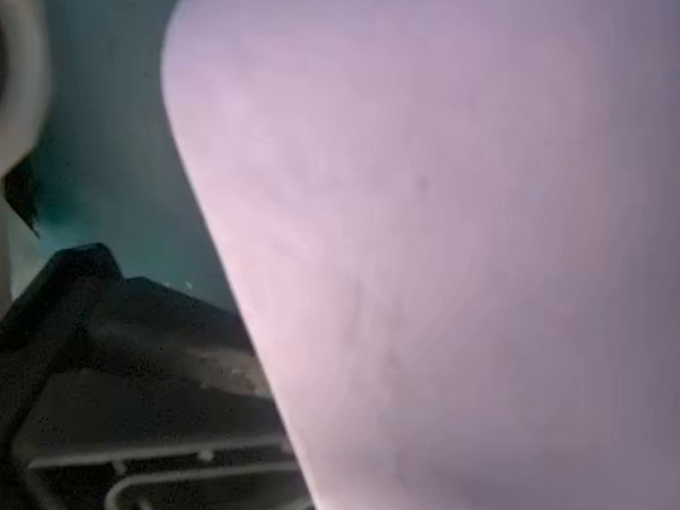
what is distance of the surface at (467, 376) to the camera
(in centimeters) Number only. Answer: 7.7
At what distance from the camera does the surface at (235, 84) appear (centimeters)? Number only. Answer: 8.0
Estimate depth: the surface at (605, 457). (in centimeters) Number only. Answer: 7.1
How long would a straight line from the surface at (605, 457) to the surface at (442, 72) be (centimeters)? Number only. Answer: 3.9
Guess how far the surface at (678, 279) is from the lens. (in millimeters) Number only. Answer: 63
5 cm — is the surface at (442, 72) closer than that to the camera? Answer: no
